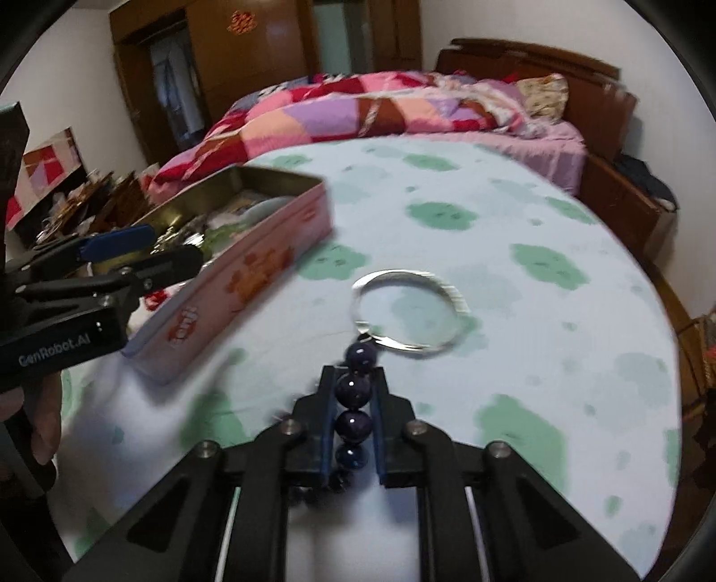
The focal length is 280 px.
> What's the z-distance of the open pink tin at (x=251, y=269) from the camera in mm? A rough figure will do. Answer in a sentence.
The camera's distance to the open pink tin at (x=251, y=269) comes out to 177 millimeters.
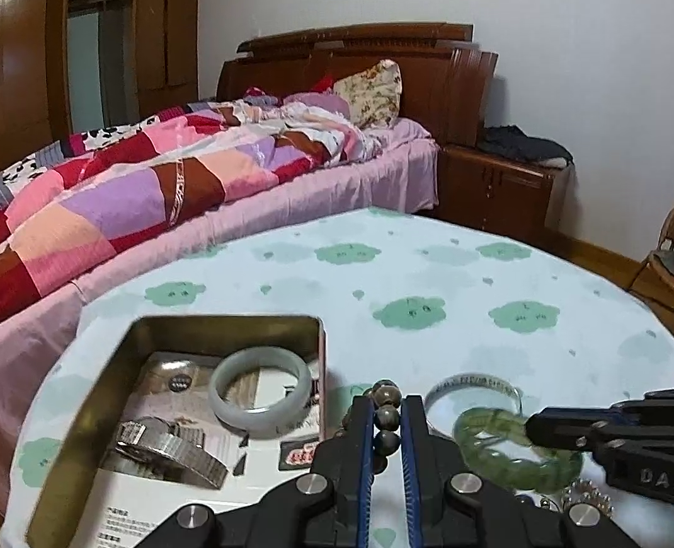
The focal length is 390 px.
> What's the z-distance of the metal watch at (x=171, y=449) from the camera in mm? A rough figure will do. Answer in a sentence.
The camera's distance to the metal watch at (x=171, y=449) comes out to 192 millimeters.
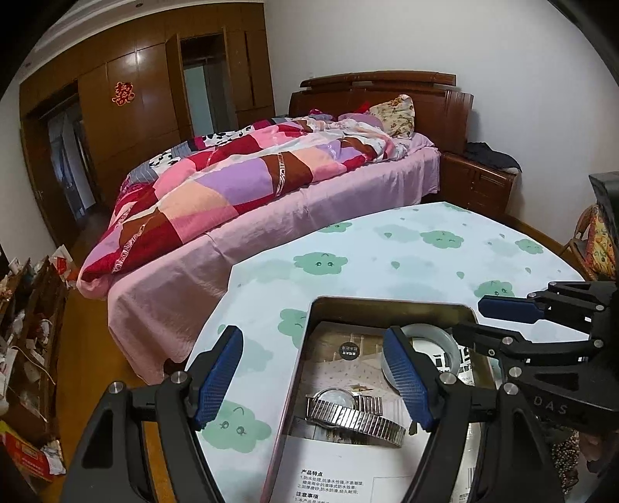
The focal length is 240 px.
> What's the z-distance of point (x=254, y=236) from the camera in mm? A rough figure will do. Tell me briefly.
The camera's distance to point (x=254, y=236) comes out to 748 millimeters.
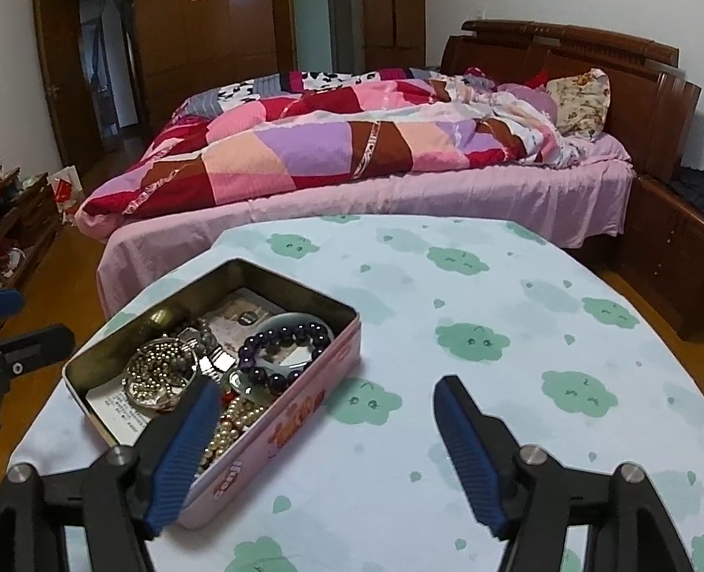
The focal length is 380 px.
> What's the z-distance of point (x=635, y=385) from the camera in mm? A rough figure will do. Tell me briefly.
The camera's distance to point (x=635, y=385) comes out to 249 millimeters.
